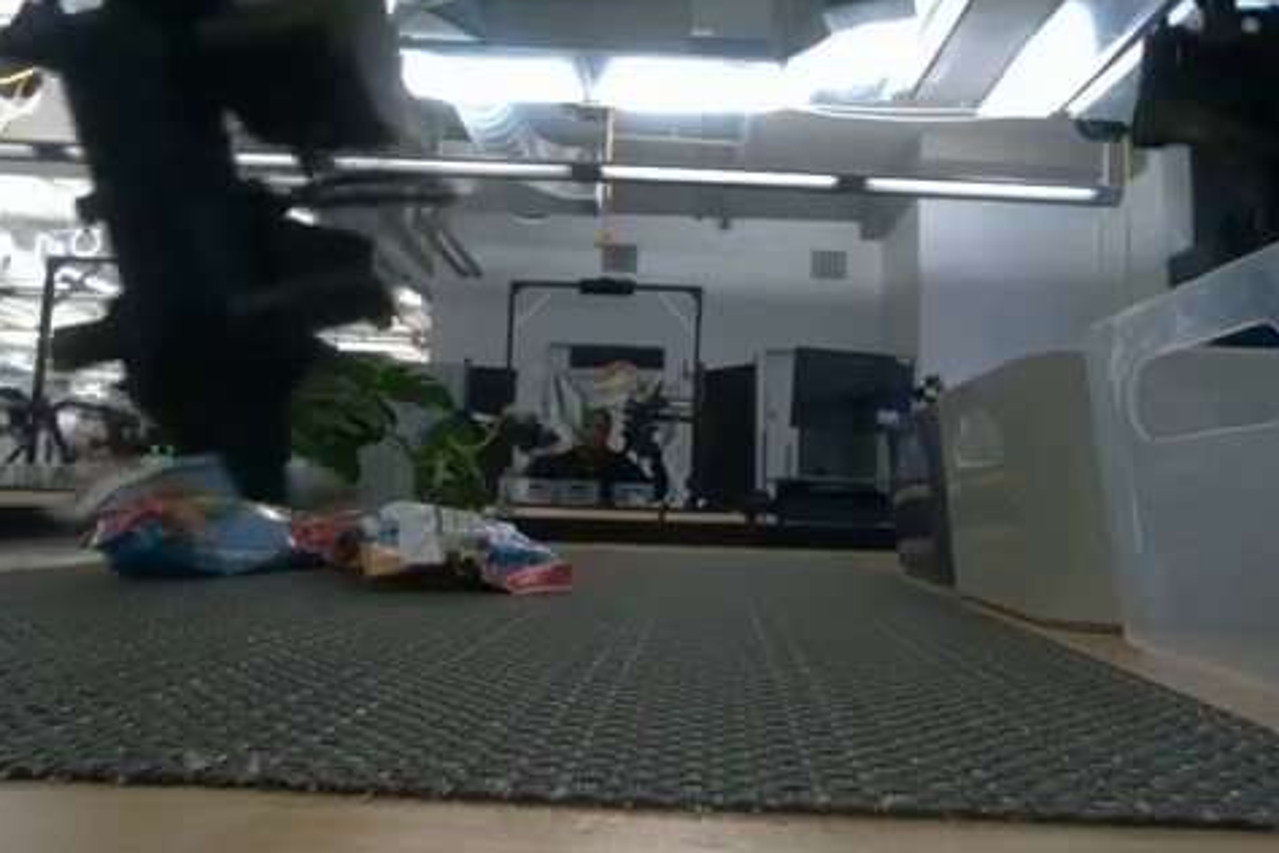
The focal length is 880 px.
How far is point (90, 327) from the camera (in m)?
0.394
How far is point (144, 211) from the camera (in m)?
0.348
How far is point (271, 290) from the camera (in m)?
0.315
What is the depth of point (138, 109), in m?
0.342
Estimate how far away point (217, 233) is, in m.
0.361
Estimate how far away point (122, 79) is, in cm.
34.0
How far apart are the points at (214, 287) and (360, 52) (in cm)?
11.3
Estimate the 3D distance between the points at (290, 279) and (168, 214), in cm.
7.6
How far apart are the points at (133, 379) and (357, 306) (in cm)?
12.7
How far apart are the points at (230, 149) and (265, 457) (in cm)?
13.2
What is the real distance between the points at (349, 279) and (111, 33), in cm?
13.1
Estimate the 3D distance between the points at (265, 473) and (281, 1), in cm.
19.4
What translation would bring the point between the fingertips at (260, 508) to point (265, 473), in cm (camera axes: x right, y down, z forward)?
0.8, -1.7, -1.3
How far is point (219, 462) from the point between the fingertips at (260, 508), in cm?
2.7
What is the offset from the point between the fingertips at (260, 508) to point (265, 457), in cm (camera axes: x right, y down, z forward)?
0.9, -2.4, -1.5
